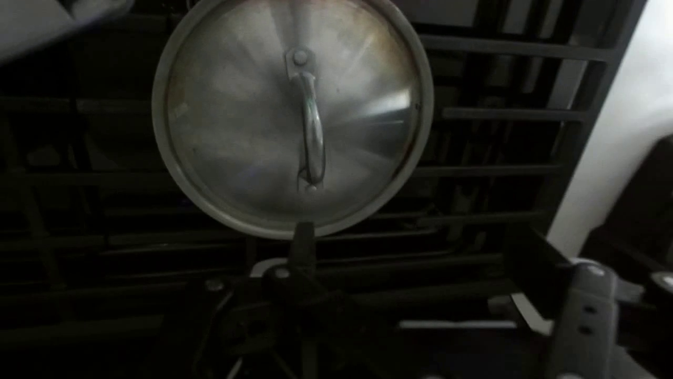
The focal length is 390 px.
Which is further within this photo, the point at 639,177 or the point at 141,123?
the point at 639,177

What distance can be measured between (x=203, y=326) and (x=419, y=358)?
0.051m

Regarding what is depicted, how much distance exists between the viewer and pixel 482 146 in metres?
0.340

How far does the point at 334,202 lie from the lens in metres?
0.303

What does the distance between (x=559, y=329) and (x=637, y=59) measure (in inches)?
14.67

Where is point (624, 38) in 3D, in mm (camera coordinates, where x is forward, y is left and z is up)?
(302, -224, 119)

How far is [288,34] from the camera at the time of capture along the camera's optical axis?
0.241 m

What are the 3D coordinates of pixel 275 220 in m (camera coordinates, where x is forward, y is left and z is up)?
(0.300, 0.049, -0.022)

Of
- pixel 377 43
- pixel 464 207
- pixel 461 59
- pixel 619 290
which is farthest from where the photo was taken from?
pixel 464 207

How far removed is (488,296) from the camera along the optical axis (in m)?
0.419

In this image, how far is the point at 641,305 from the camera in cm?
11.1

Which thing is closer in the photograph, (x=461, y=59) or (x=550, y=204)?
(x=461, y=59)

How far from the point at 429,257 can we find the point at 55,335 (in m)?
0.334

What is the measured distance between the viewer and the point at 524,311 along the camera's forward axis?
0.432 meters

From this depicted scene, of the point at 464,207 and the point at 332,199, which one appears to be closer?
the point at 332,199

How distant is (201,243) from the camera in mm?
320

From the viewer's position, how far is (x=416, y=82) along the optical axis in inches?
10.66

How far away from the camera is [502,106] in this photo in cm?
32.3

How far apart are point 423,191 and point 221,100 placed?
0.623 ft

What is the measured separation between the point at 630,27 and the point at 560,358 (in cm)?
33.2

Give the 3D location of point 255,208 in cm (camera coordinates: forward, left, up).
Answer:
(29.3, 6.3, -1.3)

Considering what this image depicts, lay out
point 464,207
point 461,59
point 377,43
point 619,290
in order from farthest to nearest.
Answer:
point 464,207 → point 461,59 → point 377,43 → point 619,290

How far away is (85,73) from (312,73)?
139 mm
